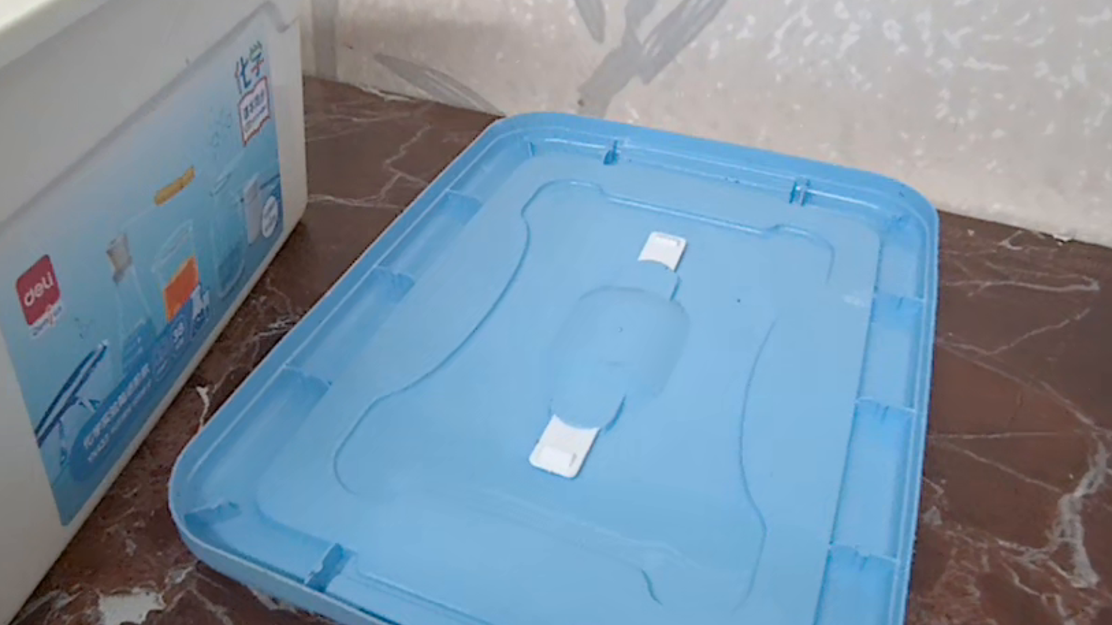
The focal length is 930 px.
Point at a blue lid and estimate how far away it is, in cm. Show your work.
Position in the image: (586, 419)
Opposite edges: (334, 288), (914, 523)
Size in pixels = √((914 - 334)² + (523 - 288)²) = 626 px
Physical size ≈ 25.4 cm
Depth = focal length · physical size / size in pixels = 930 · 25.4 / 626 = 37.7 cm
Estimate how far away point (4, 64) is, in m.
0.237
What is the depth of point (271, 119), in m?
0.414
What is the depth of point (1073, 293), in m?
0.443
